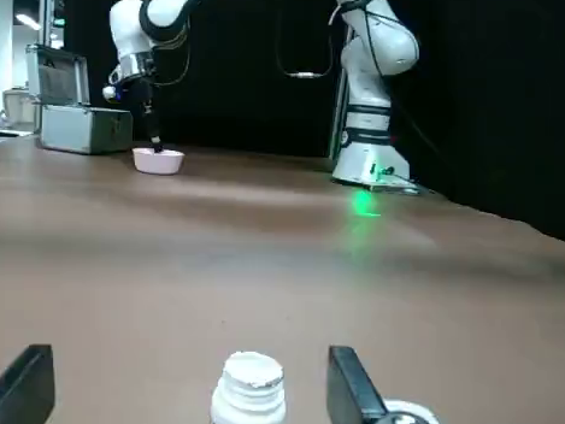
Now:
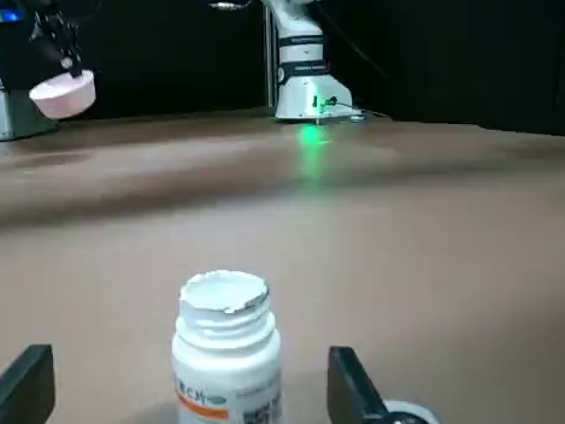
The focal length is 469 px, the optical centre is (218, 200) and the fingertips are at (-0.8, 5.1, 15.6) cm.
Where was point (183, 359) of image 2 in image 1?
[218, 409]
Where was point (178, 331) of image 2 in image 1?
[218, 388]
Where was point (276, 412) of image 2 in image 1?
out of view
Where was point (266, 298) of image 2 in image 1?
[281, 381]
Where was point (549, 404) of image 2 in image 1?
out of view
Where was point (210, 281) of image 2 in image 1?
[245, 359]
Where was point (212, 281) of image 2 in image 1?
[247, 359]
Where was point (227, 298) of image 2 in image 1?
[254, 376]
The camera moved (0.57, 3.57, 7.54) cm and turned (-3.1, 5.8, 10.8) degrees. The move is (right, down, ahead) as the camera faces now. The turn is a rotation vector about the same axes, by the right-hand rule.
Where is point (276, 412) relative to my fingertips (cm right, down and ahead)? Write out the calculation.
Match in image 1: out of view, so can't triangulate
Depth by eye ≈ 14.2 cm
Right of the camera = (x - centre x) × depth / focal length = (276 - 218) × 14.2 / 469 = 1.8 cm
Down from the camera = (y - centre y) × depth / focal length = (412 - 200) × 14.2 / 469 = 6.4 cm
Offset = (right, down, depth) - fingertips = (1.8, 6.4, 14.2) - (-0.8, 5.1, 15.6) = (2.6, 1.3, -1.4) cm
Would the fingertips close on that exact spot? maybe
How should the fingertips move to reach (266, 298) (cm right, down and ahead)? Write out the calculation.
Match in image 1: (281, 381)
Lens distortion: small
Without the rotation = (281, 381) rotated by (3.1, -5.8, -10.8) degrees = (262, 341)
Parallax in y = 341 - 298 = 43 px
Pixels from centre = 341 - 200 = 141 px
Depth = (focal length × move down - pixels from centre × move ahead) / parallax = (469 × 3.57 - 141 × 7.54) / 43 = (1674.33 - 1063.14) / 43 = 611.19 / 43 = 14.2 cm
Right of the camera = (x - centre x) × depth / focal length = (266 - 218) × 14.2 / 469 = 1.5 cm
Down from the camera = (y - centre y) × depth / focal length = (298 - 200) × 14.2 / 469 = 3.0 cm
Offset = (right, down, depth) - fingertips = (1.5, 3.0, 14.2) - (-0.8, 5.1, 15.6) = (2.3, -2.1, -1.4) cm
Would the fingertips close on that exact spot? no
